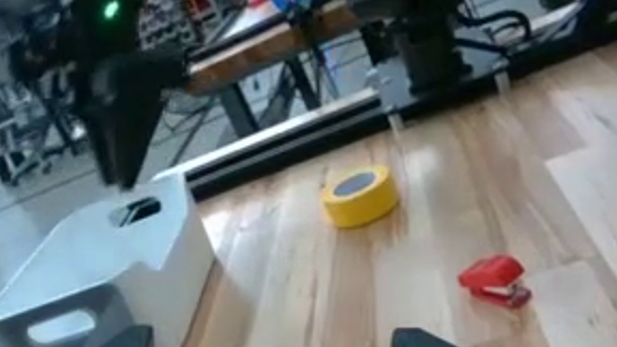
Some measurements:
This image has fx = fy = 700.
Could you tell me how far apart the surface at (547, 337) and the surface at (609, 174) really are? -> 17.0 centimeters
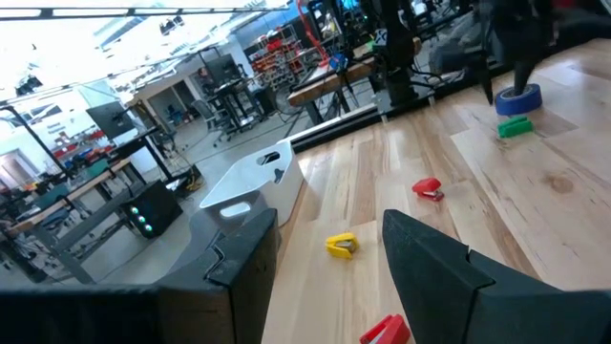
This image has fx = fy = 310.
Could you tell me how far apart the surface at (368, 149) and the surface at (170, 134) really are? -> 484.3 centimeters
